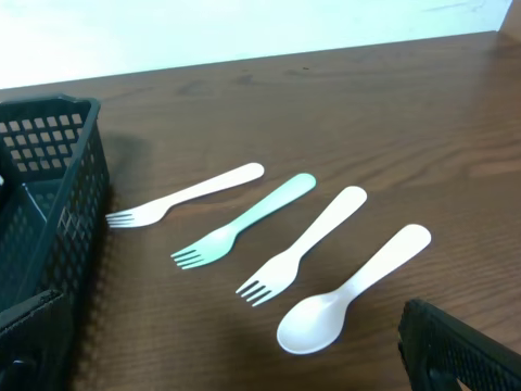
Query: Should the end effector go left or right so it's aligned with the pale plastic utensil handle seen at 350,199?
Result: Right, no doubt.
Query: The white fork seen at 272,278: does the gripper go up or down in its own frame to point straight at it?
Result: For pointing at the white fork seen at 272,278, the required vertical shift in the gripper's own frame is down.
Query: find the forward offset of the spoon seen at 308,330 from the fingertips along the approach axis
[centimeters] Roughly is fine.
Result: Roughly 10 cm.
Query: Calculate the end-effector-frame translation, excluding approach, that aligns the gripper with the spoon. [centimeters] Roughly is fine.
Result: Move the gripper 5 cm right and 11 cm down.
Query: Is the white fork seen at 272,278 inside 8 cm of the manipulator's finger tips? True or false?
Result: false
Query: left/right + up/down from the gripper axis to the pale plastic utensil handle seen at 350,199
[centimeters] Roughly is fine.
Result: Aligning the claw with the pale plastic utensil handle seen at 350,199 in the tool frame takes 11 cm right and 7 cm down.
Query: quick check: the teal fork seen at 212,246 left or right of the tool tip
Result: Easy: left.
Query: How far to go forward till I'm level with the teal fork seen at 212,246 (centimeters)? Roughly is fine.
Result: 18 cm more.
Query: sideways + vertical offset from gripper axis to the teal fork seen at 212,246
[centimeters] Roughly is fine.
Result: To center the teal fork seen at 212,246 on the tool axis, the gripper moves 2 cm left and 9 cm down.
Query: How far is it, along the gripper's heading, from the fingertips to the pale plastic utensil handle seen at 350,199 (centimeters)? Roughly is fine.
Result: 22 cm along the approach axis.
